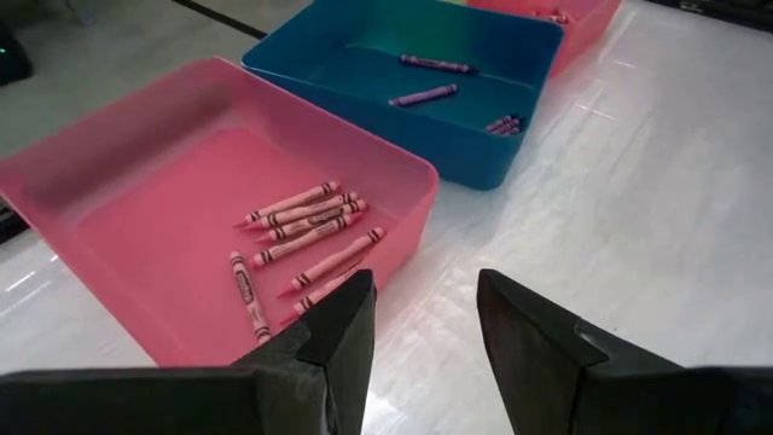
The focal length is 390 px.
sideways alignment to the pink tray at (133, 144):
left by 23 centimeters
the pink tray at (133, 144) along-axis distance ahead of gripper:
24 centimeters
